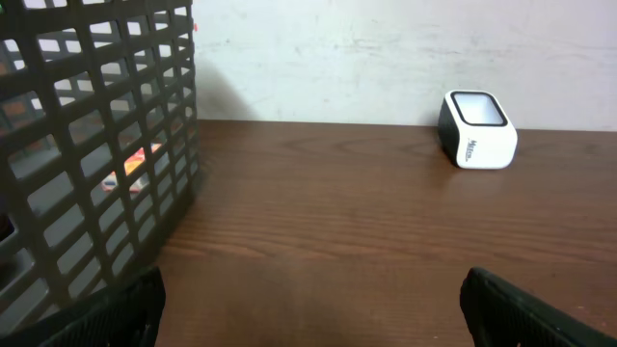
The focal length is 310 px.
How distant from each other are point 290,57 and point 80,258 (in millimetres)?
455

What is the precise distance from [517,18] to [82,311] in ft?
2.18

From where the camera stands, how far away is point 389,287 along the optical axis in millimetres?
295

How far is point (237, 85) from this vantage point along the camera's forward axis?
586 millimetres

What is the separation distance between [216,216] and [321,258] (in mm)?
141

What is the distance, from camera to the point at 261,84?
22.98 inches

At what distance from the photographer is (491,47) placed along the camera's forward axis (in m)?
0.54

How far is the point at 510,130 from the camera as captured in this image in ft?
1.49

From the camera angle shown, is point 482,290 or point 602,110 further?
point 602,110

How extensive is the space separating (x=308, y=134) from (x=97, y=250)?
40.4cm

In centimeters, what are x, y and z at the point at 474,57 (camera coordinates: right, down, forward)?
(28.9, -20.7, 55.0)

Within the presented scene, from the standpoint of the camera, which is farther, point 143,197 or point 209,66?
point 209,66

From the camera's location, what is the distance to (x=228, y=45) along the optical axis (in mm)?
549

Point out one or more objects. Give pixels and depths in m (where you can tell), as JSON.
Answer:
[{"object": "scanner", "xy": [478, 130], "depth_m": 0.453}, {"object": "basket wall", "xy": [87, 145]}]

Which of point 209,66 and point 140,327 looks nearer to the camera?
point 140,327

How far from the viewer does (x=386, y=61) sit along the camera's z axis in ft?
1.83

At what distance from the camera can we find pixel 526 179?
0.46 meters

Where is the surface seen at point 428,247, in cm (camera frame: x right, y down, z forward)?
(12.7, 7.9, 34.0)
